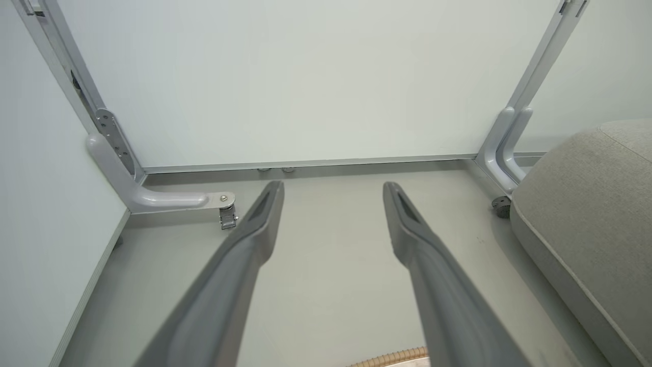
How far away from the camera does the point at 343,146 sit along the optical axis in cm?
67.5

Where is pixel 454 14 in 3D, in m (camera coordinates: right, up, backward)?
(0.261, 0.365, -0.489)

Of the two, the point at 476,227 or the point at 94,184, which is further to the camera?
the point at 476,227

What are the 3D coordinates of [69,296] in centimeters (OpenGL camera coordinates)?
(-39.3, -15.9, -35.4)

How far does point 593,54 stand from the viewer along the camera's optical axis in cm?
58.6

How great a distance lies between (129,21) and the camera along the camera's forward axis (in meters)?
0.417

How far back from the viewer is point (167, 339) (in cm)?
5.5

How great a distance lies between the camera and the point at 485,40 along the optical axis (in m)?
0.534

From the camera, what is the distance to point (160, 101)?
522mm

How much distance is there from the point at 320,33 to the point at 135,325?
65.9 centimetres

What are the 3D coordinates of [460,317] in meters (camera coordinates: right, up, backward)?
(0.035, -0.032, -0.063)

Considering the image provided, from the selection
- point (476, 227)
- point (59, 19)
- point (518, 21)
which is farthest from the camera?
point (476, 227)

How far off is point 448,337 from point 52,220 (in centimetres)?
51.0

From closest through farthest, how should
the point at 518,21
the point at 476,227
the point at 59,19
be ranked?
the point at 59,19 → the point at 518,21 → the point at 476,227

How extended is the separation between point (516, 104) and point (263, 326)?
0.840 m

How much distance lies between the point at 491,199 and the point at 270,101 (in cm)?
69.5

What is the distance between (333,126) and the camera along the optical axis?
62.9cm

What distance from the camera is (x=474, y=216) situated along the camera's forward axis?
690 millimetres

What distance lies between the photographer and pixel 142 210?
0.535m

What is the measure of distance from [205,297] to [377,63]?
1.917 ft

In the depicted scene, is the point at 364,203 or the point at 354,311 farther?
the point at 364,203

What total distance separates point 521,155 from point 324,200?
684 mm
